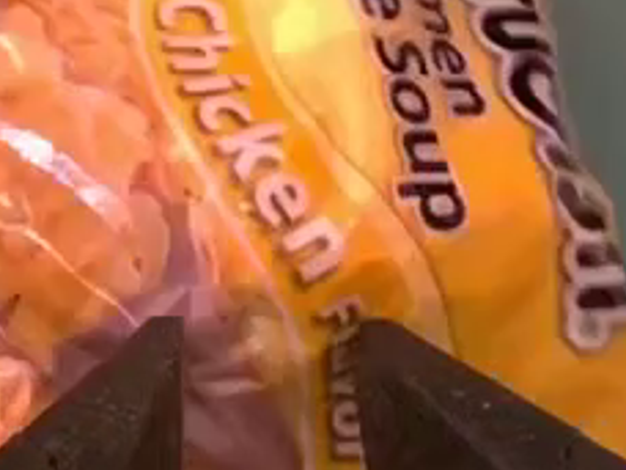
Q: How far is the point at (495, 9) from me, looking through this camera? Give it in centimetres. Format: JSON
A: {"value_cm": 11.9}
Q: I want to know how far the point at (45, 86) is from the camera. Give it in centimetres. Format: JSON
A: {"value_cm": 10.3}
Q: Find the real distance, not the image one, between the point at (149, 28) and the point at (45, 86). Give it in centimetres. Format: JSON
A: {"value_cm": 1.5}
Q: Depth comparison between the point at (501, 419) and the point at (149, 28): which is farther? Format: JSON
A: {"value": "point at (149, 28)"}
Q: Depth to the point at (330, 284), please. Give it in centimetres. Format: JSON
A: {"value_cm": 9.9}
